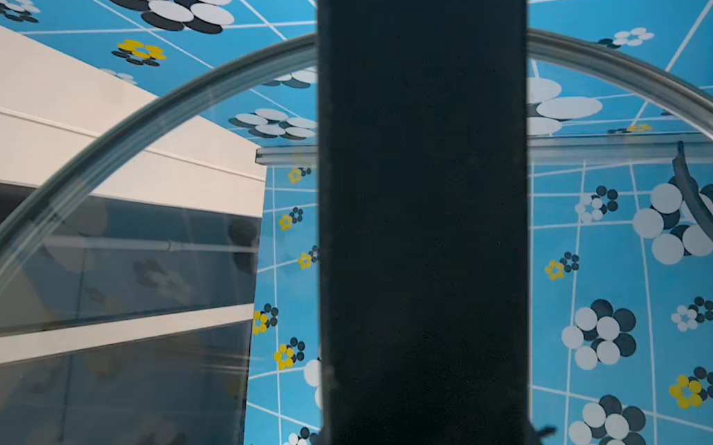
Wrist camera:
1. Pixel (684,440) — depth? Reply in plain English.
0.69 m from the camera.
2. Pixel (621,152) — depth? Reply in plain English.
0.73 m from the camera.
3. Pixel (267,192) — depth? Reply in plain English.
1.04 m from the camera.
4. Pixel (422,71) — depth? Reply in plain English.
0.07 m from the camera.
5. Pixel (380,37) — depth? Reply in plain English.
0.07 m from the camera.
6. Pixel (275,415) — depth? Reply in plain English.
1.00 m from the camera.
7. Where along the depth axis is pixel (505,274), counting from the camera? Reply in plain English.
It's about 0.08 m away.
